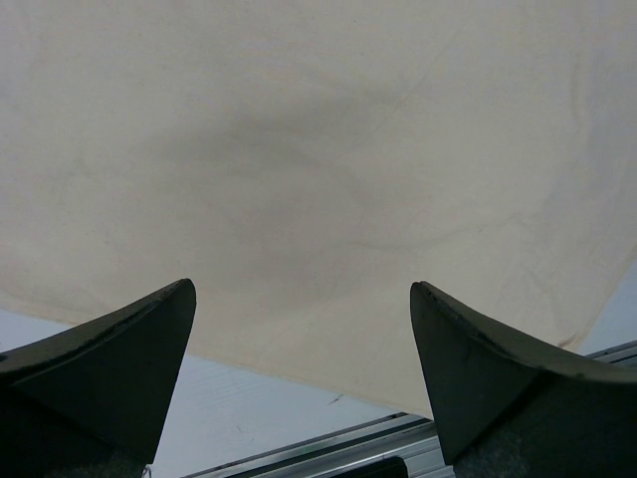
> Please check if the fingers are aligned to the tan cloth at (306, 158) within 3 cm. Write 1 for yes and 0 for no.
0
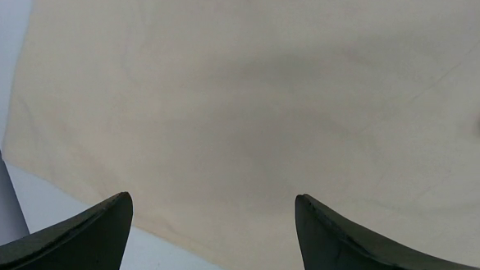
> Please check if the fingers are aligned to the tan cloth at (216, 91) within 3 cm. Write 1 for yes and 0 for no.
0
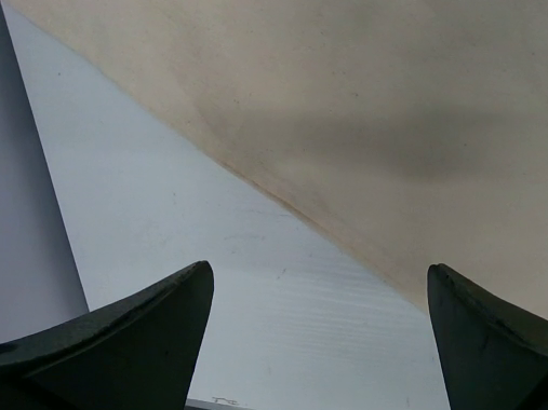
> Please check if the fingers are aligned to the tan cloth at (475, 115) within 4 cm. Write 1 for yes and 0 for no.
0
